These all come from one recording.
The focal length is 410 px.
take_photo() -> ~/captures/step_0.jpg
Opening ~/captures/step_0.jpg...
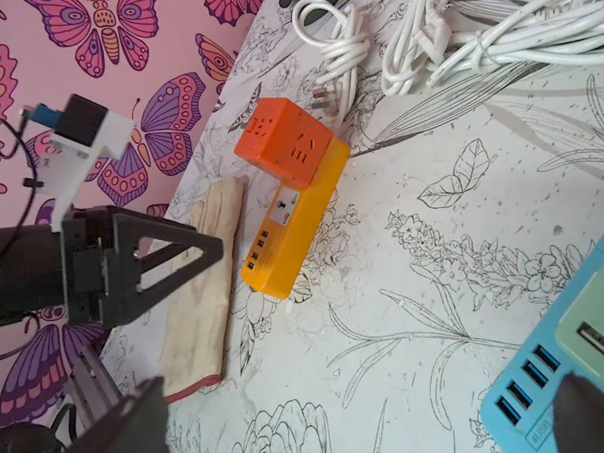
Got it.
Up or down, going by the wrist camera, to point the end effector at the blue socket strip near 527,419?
Down, in the camera frame.
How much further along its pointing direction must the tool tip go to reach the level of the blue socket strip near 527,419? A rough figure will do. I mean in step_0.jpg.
6 cm from the fingertips.
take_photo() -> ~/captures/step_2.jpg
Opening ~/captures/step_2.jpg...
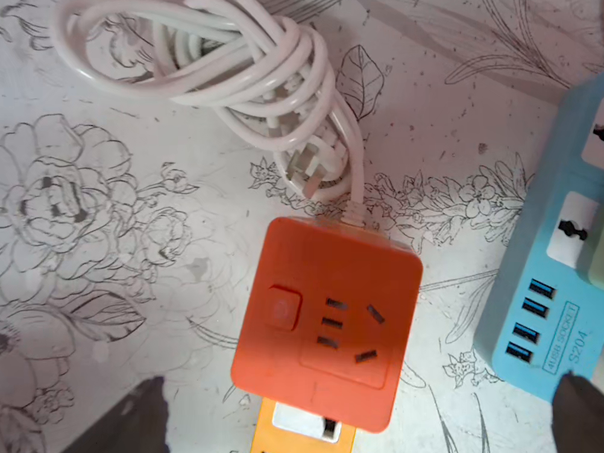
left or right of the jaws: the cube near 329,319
That's left.
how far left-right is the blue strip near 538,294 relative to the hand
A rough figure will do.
That's 9 cm right.
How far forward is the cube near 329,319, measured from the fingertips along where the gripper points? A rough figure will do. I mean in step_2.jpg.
5 cm or so.
